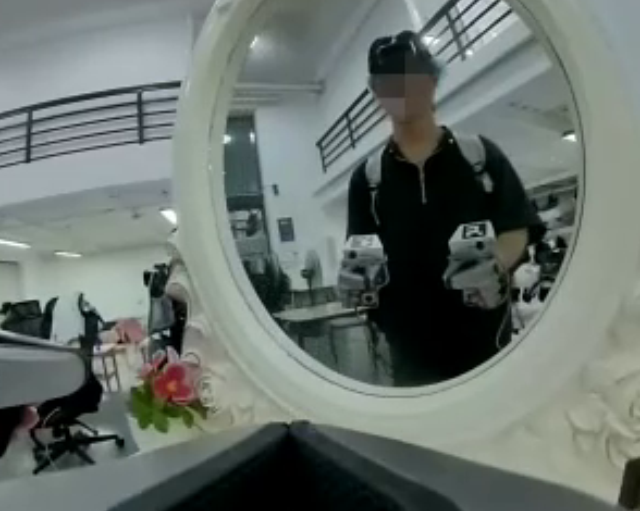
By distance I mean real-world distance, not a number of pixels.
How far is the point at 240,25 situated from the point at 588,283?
524 millimetres

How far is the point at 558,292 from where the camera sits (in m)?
0.270

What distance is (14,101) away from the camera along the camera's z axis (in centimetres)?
284.5

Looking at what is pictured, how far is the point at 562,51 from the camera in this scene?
25.2 cm

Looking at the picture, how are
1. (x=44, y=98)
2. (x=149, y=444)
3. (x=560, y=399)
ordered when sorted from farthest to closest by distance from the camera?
(x=44, y=98) → (x=149, y=444) → (x=560, y=399)

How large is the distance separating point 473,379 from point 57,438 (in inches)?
96.62

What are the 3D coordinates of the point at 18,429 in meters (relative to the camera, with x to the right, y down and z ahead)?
(-0.187, 0.110, 0.143)

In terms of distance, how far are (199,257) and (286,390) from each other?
213mm

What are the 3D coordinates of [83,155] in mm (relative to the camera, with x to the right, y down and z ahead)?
(-2783, -1221, 3265)

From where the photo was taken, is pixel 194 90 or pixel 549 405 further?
pixel 194 90

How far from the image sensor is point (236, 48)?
16.98 inches

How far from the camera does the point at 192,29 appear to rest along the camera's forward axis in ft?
12.841

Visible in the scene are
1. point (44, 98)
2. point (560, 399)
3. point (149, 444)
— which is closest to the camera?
point (560, 399)

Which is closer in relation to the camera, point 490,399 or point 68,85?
point 490,399

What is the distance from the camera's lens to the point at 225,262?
0.444 metres

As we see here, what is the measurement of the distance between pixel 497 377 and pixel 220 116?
48.2 cm

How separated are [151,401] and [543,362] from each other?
0.452m

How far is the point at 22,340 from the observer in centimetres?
15.0

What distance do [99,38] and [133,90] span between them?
1.056 m

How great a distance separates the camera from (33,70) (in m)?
2.978

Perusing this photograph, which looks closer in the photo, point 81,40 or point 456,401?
point 456,401

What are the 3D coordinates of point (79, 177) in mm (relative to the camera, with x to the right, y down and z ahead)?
(-2801, -945, 3233)

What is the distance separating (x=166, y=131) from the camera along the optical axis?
12.026 feet
